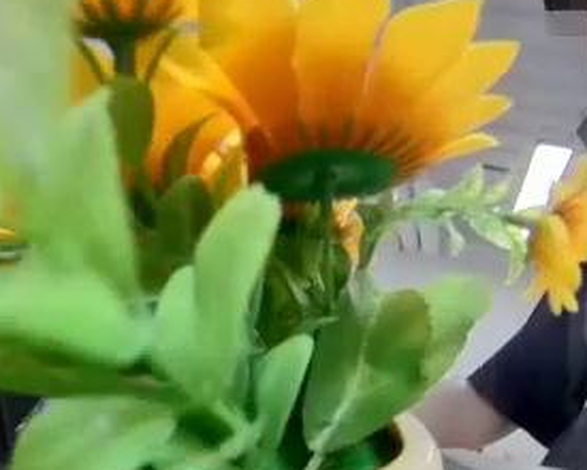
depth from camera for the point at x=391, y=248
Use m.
3.540 m.
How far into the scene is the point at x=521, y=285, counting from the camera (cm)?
288.0 cm.
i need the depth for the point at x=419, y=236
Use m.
3.228 m.
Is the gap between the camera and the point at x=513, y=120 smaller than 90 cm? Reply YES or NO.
NO.
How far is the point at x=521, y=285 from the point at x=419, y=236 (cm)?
113.8 cm.
